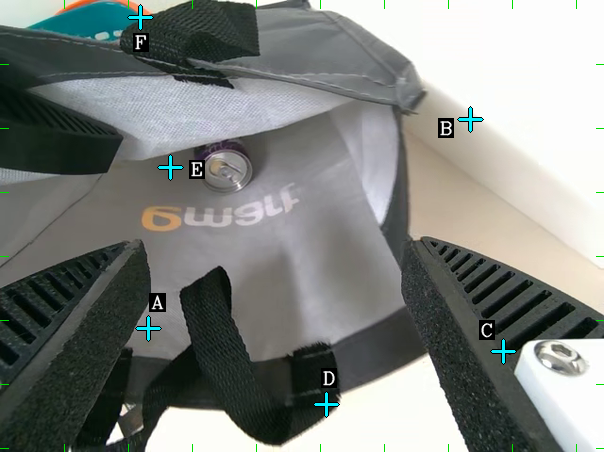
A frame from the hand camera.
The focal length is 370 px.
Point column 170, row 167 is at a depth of 40.8 cm.
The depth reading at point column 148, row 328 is 22.6 cm.
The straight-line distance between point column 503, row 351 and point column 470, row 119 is 34.6 cm.
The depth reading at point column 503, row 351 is 6.8 cm.
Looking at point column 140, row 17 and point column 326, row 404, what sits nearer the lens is point column 326, row 404.
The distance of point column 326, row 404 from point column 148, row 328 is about 11.6 cm.
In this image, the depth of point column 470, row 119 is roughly 36.3 cm.
